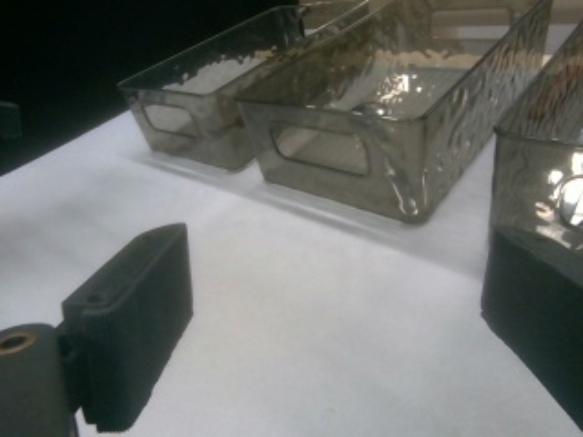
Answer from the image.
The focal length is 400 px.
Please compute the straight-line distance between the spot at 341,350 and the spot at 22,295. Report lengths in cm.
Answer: 24.5
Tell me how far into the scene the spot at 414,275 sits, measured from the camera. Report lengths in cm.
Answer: 22.7
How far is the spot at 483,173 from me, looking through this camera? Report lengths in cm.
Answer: 28.4
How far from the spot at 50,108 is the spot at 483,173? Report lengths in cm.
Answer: 55.8
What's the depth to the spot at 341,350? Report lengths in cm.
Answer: 20.1
